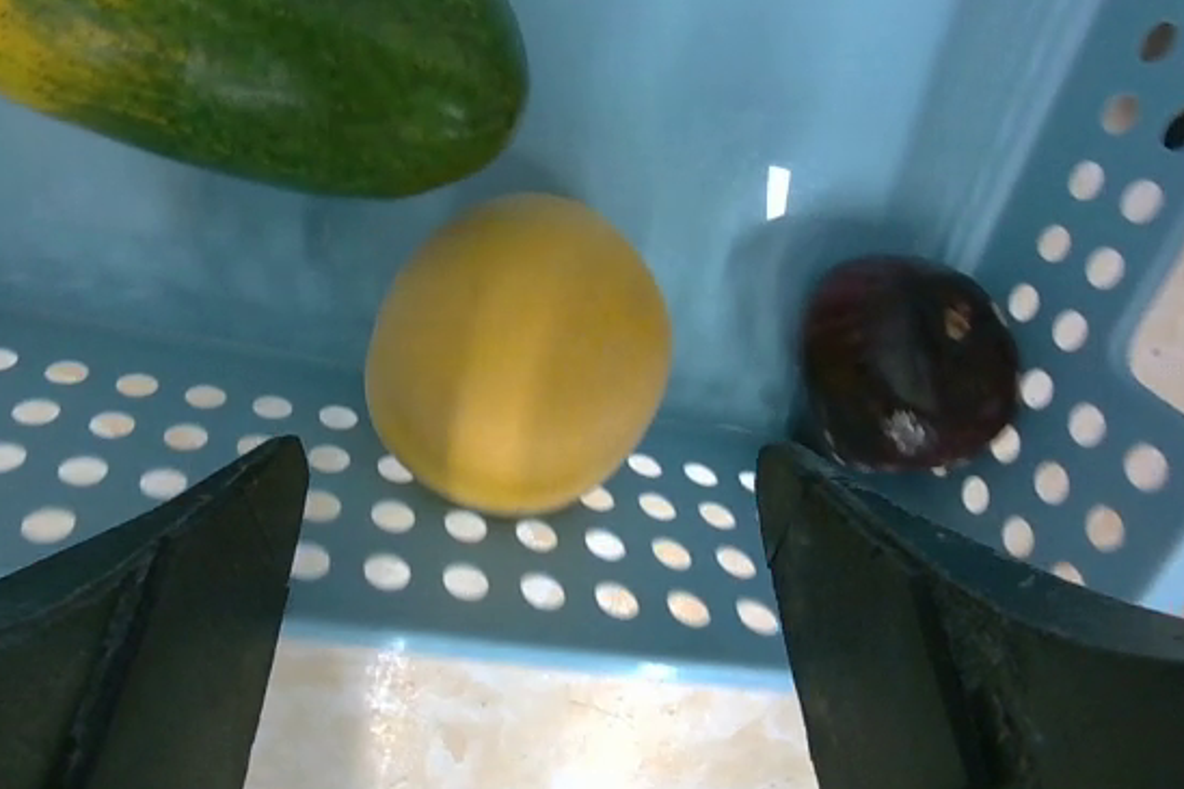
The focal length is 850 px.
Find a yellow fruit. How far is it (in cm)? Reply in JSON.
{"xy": [519, 355], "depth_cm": 14.9}
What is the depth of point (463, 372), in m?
0.151
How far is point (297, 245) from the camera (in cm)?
19.6
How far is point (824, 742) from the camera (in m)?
0.117
